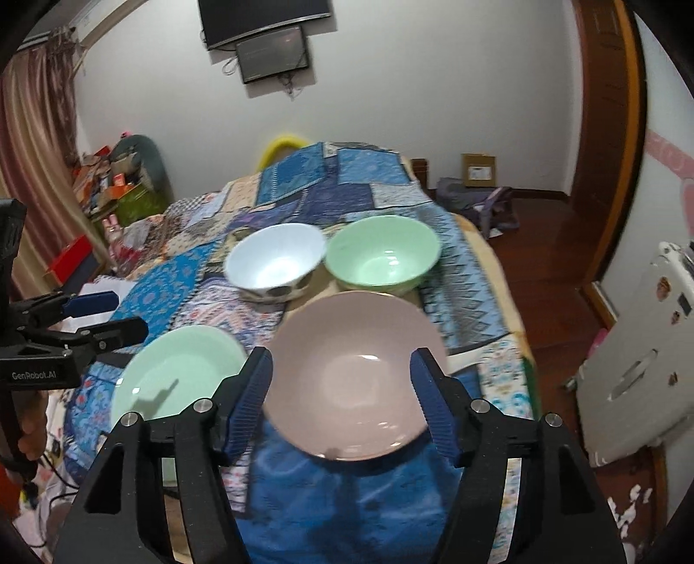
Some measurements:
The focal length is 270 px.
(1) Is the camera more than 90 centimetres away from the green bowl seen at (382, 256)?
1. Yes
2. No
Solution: 2.
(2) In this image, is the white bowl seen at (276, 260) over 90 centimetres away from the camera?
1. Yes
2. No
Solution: 2.
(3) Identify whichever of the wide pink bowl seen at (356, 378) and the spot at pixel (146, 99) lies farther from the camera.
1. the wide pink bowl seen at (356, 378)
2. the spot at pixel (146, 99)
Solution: 2.
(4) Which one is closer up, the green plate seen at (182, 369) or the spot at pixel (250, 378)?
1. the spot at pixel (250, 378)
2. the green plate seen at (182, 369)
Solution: 1.
